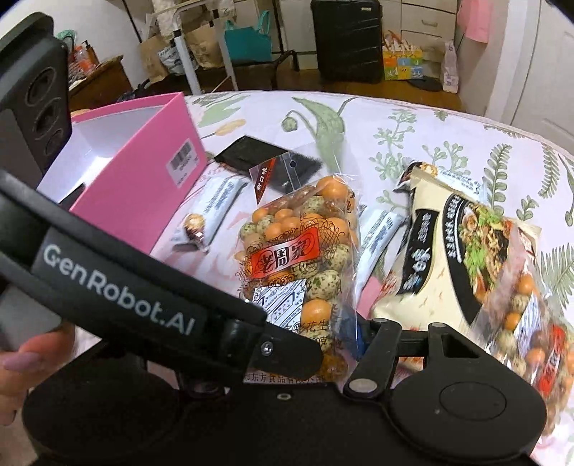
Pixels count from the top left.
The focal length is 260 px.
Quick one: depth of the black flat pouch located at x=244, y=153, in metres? Depth: 0.300 m.
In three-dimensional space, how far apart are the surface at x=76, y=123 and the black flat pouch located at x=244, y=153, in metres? They're about 0.331 m apart.
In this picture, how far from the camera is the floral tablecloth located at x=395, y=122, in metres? Close to 0.314 m.
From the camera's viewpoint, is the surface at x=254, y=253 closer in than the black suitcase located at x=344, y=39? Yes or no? Yes.
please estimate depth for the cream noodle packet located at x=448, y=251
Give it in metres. 0.156 m.
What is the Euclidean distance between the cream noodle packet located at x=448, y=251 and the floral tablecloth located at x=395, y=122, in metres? Estimated: 0.238 m.
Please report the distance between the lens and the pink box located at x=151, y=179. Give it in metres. The camera is 0.236 m from the pink box located at x=151, y=179.
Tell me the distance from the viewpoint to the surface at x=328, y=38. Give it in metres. Approximately 1.044 m.
